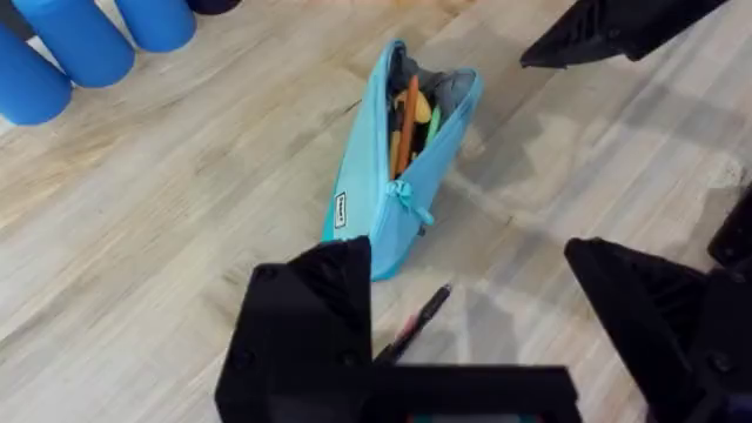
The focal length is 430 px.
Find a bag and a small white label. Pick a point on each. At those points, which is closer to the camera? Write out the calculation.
Bag: at (380, 206), depth ≈ 34.3 cm
Small white label: at (341, 200), depth ≈ 39.4 cm
Comparison: 34.3 < 39.4
Closer to the camera: bag
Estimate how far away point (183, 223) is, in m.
0.424
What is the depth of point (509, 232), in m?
0.442
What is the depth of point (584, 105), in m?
0.500
